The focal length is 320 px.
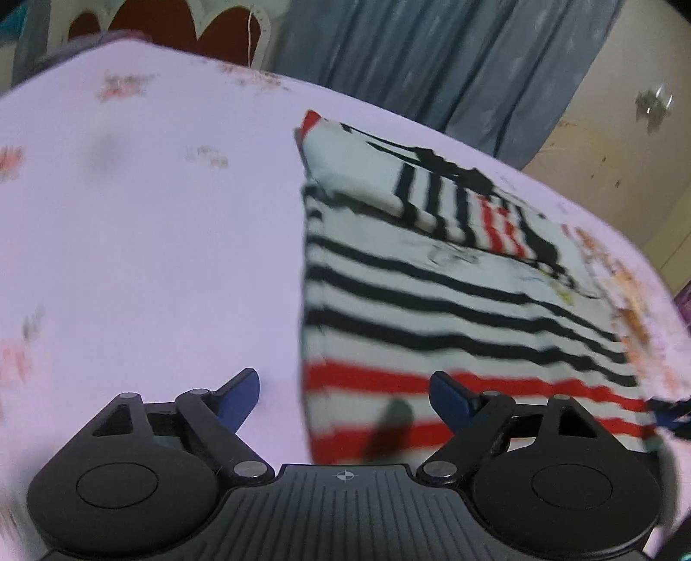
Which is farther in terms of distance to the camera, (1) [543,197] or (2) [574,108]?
(2) [574,108]

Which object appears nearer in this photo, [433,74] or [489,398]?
[489,398]

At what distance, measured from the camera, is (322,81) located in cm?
126.3

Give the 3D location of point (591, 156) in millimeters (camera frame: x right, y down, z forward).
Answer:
(1514, -895, 1390)

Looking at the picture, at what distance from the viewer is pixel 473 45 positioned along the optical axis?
106.7 centimetres

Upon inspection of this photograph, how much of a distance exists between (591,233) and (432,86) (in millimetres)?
1216

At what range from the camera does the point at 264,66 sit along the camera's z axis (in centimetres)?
121.6

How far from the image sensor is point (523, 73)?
3.673 feet

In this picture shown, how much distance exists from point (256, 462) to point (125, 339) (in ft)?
0.377

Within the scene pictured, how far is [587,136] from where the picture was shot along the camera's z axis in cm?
131.1

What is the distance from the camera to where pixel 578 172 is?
1476 millimetres

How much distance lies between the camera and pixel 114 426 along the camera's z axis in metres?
0.071

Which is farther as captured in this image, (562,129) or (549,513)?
(562,129)

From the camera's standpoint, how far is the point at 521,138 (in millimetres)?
1371

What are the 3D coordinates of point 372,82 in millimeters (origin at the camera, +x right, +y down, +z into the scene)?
(132, -1043, 1267)

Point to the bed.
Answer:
[151,237]

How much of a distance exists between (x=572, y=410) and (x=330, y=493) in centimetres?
7.5

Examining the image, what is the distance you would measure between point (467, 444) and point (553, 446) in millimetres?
23
